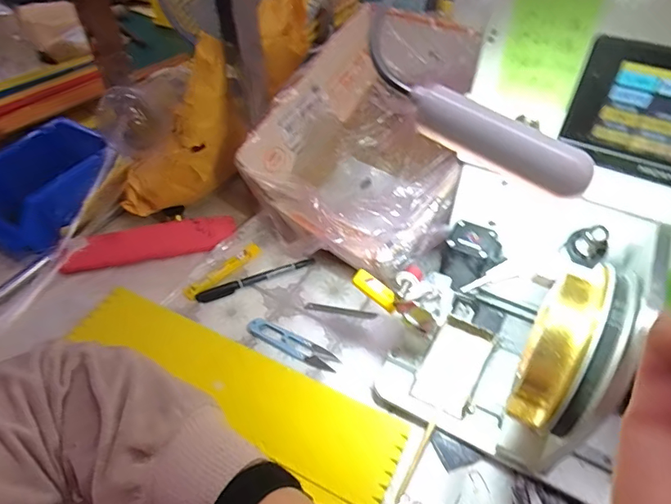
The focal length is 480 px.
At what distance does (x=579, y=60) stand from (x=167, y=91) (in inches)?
20.09

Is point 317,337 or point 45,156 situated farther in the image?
point 45,156

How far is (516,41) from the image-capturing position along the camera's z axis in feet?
1.039

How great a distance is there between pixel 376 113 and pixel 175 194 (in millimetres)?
261

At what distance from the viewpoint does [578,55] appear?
0.993 feet

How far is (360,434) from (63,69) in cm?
81.8

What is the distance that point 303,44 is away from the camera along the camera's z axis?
0.604 meters

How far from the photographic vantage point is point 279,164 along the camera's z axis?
1.785 ft

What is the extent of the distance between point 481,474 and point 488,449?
23mm

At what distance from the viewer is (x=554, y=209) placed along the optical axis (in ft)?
1.420

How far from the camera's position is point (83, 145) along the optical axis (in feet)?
2.072

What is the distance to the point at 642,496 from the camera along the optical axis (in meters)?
0.137

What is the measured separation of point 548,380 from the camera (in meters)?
0.294

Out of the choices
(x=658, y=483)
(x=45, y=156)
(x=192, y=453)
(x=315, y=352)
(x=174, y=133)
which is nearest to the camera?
(x=658, y=483)

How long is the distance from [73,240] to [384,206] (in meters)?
0.374

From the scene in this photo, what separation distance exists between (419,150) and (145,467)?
42.1cm

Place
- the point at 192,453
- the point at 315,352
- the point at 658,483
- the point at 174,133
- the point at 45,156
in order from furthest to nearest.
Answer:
the point at 45,156, the point at 174,133, the point at 315,352, the point at 192,453, the point at 658,483

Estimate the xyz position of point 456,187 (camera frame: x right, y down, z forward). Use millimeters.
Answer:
(119, -63, 471)

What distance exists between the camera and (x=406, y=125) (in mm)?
553

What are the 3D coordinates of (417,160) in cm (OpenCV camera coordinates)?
(9.5, -10.6, 55.5)

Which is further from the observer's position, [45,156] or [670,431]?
[45,156]

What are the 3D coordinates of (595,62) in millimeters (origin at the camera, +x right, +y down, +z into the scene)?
(162, -118, 299)
